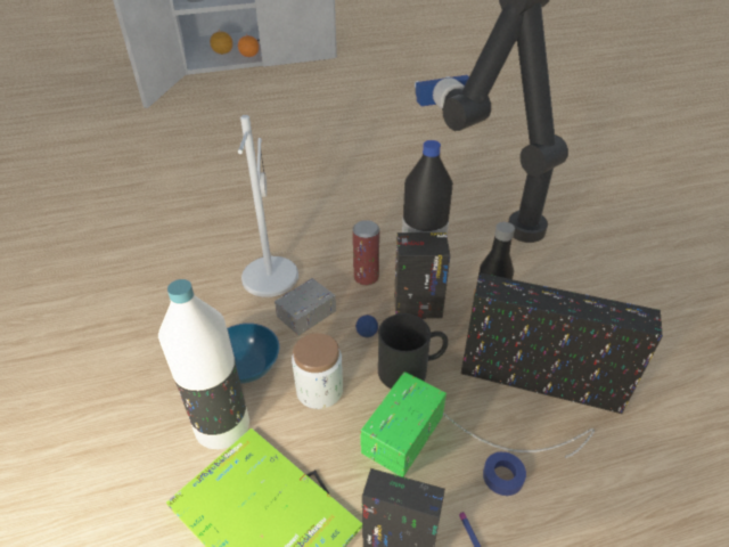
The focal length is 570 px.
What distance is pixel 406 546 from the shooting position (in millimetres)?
717

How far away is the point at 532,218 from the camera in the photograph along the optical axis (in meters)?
1.24

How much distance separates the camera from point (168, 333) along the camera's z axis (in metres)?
0.74

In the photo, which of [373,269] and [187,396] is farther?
[373,269]

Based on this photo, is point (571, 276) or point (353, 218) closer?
point (571, 276)

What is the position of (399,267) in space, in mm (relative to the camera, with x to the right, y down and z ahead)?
(62, -11, 1008)

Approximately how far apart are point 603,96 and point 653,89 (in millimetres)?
185

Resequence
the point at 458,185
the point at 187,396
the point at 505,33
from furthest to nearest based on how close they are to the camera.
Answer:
the point at 458,185
the point at 505,33
the point at 187,396

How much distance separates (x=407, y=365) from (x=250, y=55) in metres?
1.50

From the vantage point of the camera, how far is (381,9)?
8.060 feet

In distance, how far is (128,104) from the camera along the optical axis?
5.883ft

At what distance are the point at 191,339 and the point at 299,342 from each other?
0.21 meters

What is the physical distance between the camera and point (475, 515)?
812mm

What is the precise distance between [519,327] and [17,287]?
39.47 inches

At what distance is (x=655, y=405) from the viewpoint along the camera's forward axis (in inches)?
37.37

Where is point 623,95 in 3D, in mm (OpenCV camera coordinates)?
(833, -573, 1821)

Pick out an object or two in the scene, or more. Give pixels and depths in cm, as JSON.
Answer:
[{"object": "box", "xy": [422, 274], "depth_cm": 101.9}]

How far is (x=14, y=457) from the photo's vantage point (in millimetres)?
884
